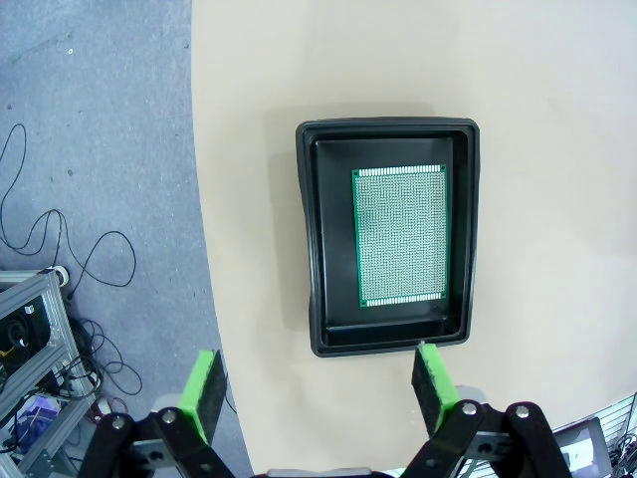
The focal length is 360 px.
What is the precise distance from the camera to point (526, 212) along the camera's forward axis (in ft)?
0.97

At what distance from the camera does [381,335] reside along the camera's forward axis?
305 mm

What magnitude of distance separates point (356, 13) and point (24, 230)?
5.098ft

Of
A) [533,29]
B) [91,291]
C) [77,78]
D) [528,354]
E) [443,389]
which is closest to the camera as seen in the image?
[443,389]

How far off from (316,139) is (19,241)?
1560mm

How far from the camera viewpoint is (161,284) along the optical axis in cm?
121.9

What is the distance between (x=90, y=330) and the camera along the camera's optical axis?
4.156ft

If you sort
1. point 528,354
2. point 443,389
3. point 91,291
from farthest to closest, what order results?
point 91,291 → point 528,354 → point 443,389

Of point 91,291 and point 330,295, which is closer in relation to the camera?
point 330,295

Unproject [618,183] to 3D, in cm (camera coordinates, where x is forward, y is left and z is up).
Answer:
(29.0, -32.7, 6.6)

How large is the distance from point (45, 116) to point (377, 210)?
4.597ft

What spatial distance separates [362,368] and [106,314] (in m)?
1.29

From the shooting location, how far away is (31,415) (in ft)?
4.13

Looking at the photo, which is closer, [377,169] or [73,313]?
[377,169]

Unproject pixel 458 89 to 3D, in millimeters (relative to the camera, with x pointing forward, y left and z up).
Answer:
(267, -117, 129)

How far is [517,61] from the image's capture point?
0.851 ft

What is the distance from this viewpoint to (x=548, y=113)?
27.2 cm

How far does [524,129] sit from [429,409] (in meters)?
0.27

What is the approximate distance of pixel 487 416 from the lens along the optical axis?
0.09 metres

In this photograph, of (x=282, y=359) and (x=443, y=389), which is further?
(x=282, y=359)

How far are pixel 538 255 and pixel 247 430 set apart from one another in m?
0.35

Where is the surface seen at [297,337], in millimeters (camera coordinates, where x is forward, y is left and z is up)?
(320, 19, -85)

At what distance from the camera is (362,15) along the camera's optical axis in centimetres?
25.0
